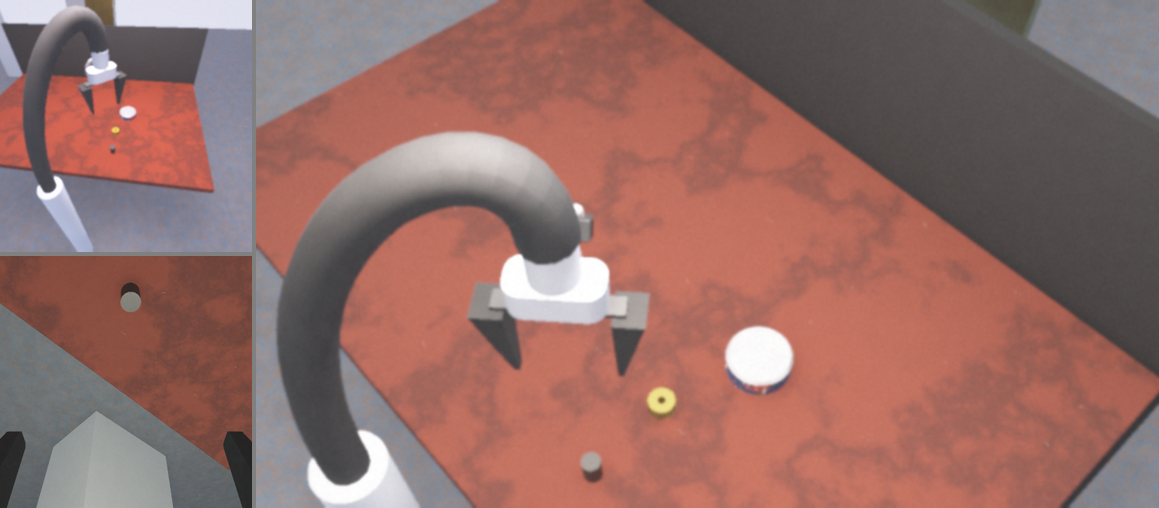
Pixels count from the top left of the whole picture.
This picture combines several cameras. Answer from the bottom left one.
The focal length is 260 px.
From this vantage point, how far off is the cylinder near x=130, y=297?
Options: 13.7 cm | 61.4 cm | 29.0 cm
29.0 cm
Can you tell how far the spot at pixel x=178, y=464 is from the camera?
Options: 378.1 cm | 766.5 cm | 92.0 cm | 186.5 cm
186.5 cm
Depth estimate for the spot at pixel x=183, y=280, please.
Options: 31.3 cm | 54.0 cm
31.3 cm
